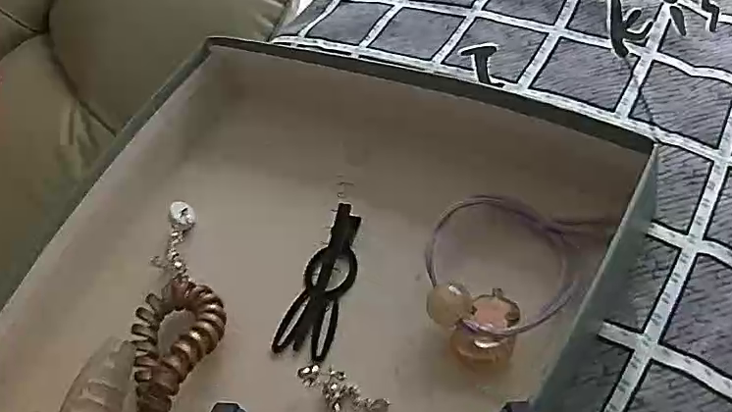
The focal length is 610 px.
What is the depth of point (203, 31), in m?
0.48
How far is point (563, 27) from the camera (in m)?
0.24
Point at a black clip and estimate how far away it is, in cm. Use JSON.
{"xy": [311, 317], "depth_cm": 20.4}
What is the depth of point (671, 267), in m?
0.17
